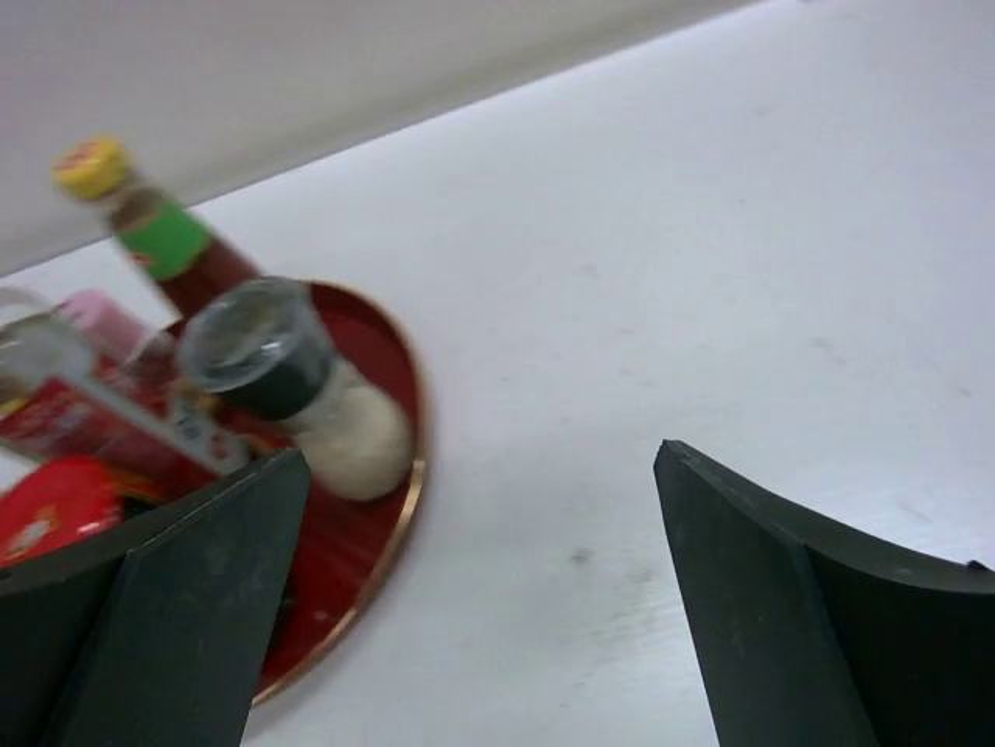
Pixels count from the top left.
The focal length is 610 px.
What is the fingertip distance to the red tray at <350, 543>? Roughly is fine.

9 inches, roughly.

The yellow-capped bottle at <171, 245> on the left side of the tool?

Yes.

What forward advance puts the fingertips level with the yellow-capped bottle at <171, 245>? Roughly is fine.

The yellow-capped bottle at <171, 245> is 7 inches ahead.

